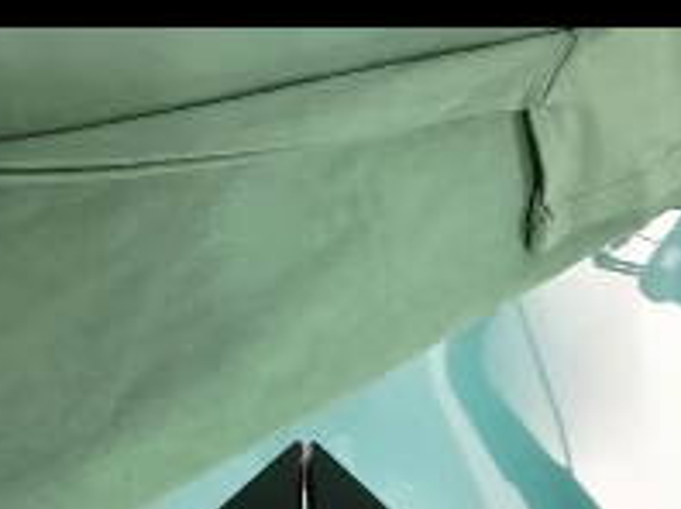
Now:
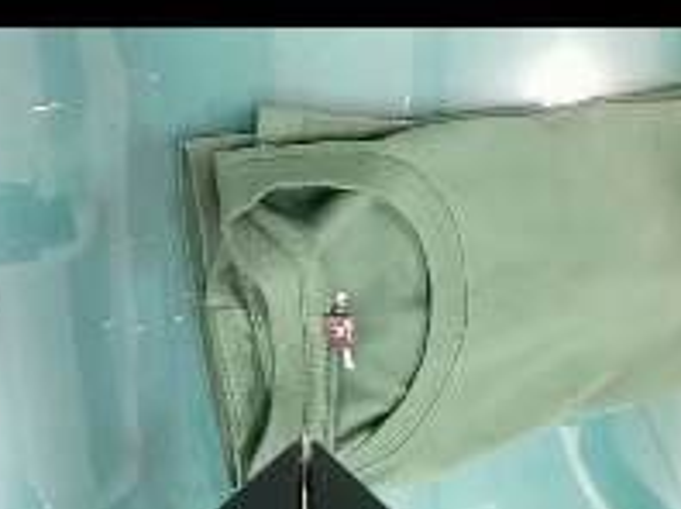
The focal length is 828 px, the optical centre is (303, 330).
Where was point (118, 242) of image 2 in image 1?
out of view
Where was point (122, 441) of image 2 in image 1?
out of view
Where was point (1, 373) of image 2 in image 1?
out of view
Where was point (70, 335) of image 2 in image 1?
out of view
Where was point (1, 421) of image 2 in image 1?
out of view
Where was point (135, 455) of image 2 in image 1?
out of view
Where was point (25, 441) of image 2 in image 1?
out of view
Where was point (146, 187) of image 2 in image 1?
out of view
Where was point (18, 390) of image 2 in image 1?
out of view
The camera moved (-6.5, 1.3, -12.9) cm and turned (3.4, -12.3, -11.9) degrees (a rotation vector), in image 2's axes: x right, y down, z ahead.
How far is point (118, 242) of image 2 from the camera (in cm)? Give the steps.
In image 1: out of view, so can't triangulate
Depth by eye ≈ 36.9 cm
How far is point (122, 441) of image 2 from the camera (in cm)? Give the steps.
In image 1: out of view, so can't triangulate
Depth by eye ≈ 39.1 cm
